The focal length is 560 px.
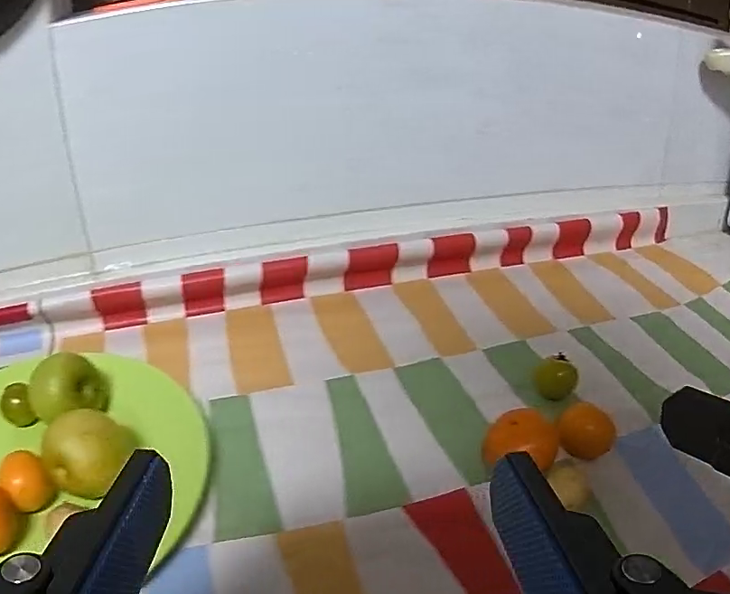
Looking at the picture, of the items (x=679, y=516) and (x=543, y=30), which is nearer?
(x=679, y=516)

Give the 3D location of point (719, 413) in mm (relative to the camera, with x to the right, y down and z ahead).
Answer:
(94, 29, 122)

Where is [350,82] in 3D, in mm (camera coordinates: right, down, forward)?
(-10, -167, 412)

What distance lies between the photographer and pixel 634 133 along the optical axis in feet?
1.70

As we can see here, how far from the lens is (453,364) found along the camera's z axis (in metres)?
0.39

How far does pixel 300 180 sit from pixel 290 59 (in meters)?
0.10

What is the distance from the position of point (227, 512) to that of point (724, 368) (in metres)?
0.38

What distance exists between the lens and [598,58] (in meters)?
0.47

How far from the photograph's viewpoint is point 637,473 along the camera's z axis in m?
0.29

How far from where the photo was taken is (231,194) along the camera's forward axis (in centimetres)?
42.7

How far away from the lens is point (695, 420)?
128mm

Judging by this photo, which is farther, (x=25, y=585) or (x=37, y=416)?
(x=37, y=416)

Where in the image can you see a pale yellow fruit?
(570, 484)

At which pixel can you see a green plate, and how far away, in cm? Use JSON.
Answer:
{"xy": [166, 407], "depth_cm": 32.0}

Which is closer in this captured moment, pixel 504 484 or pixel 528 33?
pixel 504 484

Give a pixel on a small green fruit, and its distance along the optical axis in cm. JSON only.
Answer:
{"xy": [556, 377], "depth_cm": 34.1}

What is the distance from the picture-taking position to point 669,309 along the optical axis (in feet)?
1.47

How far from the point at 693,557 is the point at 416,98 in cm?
38.4

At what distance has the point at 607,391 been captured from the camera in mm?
357

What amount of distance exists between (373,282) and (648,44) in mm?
375
